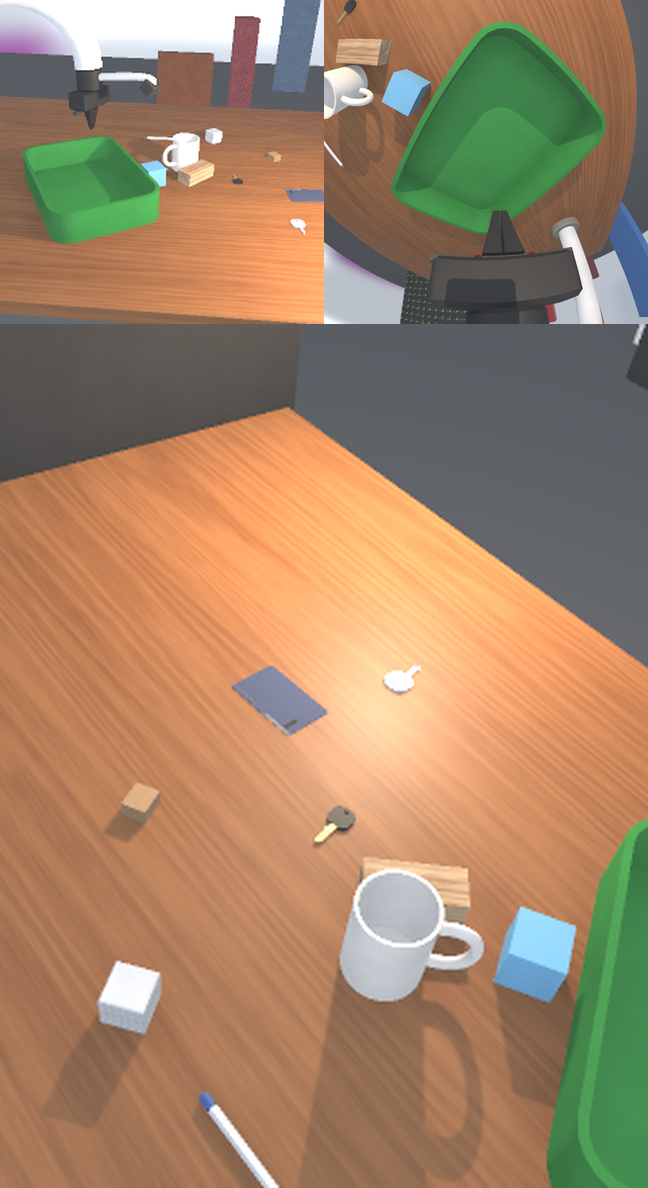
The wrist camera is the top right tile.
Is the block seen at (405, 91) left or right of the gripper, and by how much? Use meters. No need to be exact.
left: 0.11 meters

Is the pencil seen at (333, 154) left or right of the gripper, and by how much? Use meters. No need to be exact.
left: 0.36 meters

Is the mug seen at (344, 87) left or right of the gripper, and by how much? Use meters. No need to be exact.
left: 0.20 meters

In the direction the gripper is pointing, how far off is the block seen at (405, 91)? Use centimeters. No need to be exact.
11 centimeters

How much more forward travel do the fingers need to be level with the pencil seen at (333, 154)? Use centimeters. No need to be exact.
14 centimeters

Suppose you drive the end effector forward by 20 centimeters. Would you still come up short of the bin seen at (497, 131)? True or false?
false

